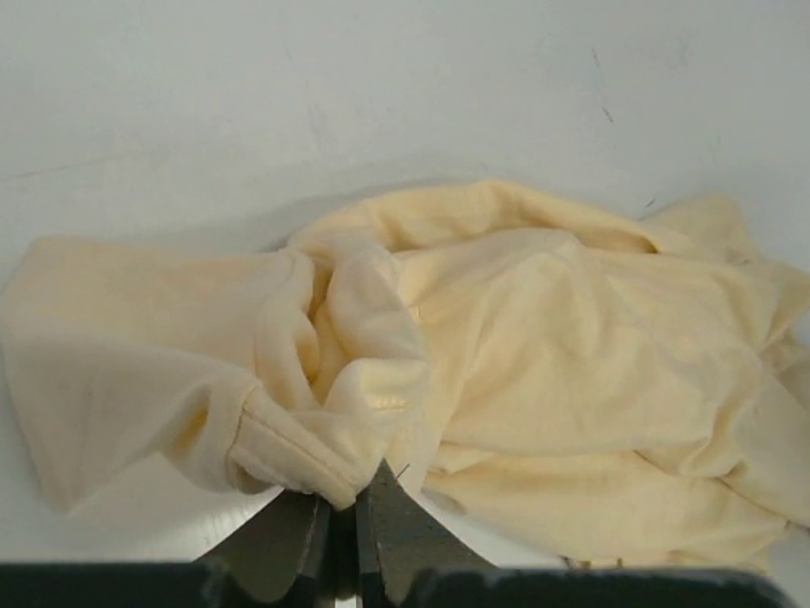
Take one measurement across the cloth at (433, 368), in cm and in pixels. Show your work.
Physical size ≈ 15.1 cm
Endpoints: (425, 490), (446, 188)
Size in the image = sqrt((446 - 425)^2 + (490 - 188)^2) = 303 px
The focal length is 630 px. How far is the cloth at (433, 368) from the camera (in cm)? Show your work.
Distance = focal length * physical size / size in the image = 630 * 15.1 / 303 = 31.4 cm
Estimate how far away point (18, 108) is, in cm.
29.3
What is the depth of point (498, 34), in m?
0.404
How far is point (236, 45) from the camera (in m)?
0.338
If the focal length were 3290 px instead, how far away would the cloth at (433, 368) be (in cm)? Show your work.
Distance = focal length * physical size / size in the image = 3290 * 15.1 / 303 = 164.0 cm
